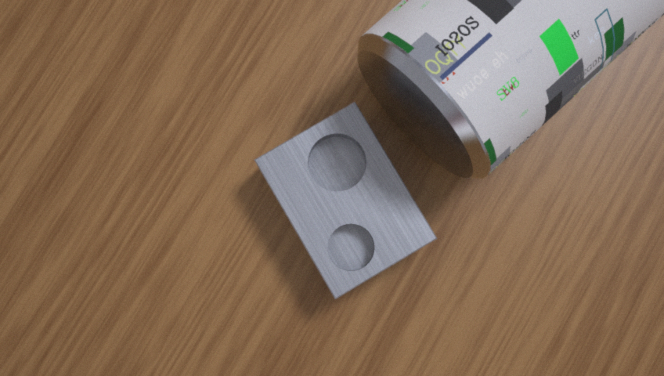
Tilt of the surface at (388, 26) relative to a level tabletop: 52 deg
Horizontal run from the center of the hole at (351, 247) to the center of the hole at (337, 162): 0.036 metres
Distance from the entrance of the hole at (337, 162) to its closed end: 0.008 metres
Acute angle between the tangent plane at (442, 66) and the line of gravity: 87 deg
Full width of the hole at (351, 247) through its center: 0.019 metres
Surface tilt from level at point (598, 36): 42 deg
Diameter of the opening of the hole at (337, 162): 0.025 metres
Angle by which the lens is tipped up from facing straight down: 5 deg
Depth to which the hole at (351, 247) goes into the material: 0.007 metres
